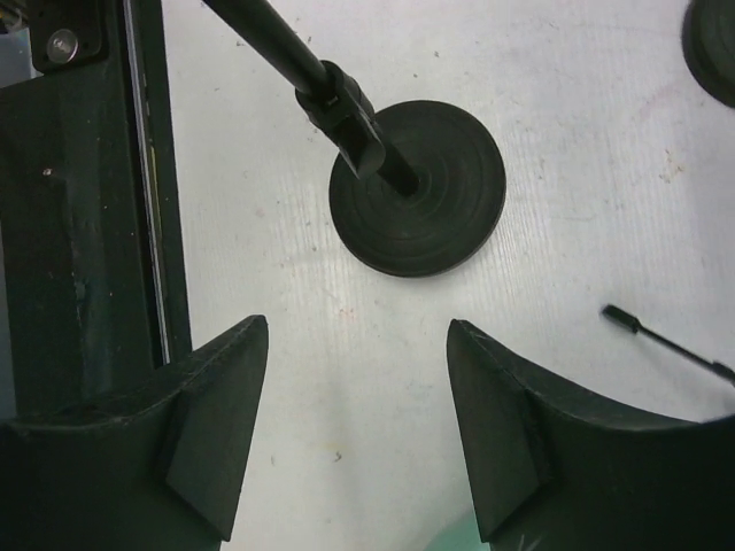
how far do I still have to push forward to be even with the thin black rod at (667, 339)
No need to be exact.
0.07 m
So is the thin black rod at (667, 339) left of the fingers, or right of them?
right
